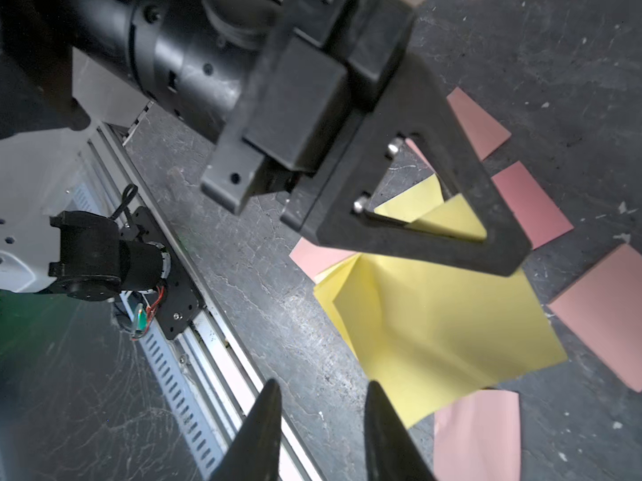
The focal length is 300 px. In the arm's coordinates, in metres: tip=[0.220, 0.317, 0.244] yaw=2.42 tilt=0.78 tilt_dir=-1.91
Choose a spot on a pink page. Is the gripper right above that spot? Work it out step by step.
Pink page: pixel (630, 312)
Going straight down, the gripper lands at: (405, 332)
Error right in the picture ≈ 0.181 m
Error up in the picture ≈ 0.022 m
Picture right, in the arm's axes = (cos(yaw), sin(yaw)) = (cos(2.42), sin(2.42)) = (-0.751, 0.661)
Picture up, in the arm's axes = (-sin(yaw), cos(yaw)) = (-0.661, -0.751)
Move = error right × picture right + error up × picture up = 0.181 × (-0.751, 0.661) + 0.022 × (-0.661, -0.751) = (-0.150, 0.103) m
New position = tip + move = (0.220, 0.317) + (-0.150, 0.103) = (0.070, 0.420) m
Distance to move = √((-0.150)² + 0.103²) = 0.182 m
Lined up (within 0.02 m)? 0.182 ≥ 0.02, so no
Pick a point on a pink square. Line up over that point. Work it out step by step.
Pink square: pixel (541, 217)
Going straight down, the gripper lands at: (405, 332)
Error right in the picture ≈ 0.130 m
Error up in the picture ≈ 0.101 m
Picture right, in the arm's axes = (cos(yaw), sin(yaw)) = (cos(2.42), sin(2.42)) = (-0.751, 0.661)
Picture up, in the arm's axes = (-sin(yaw), cos(yaw)) = (-0.661, -0.751)
Move = error right × picture right + error up × picture up = 0.130 × (-0.751, 0.661) + 0.101 × (-0.661, -0.751) = (-0.164, 0.010) m
New position = tip + move = (0.220, 0.317) + (-0.164, 0.010) = (0.056, 0.327) m
Distance to move = √((-0.164)² + 0.010²) = 0.164 m
Already lined up (within 0.02 m)? 0.164 ≥ 0.02, so no
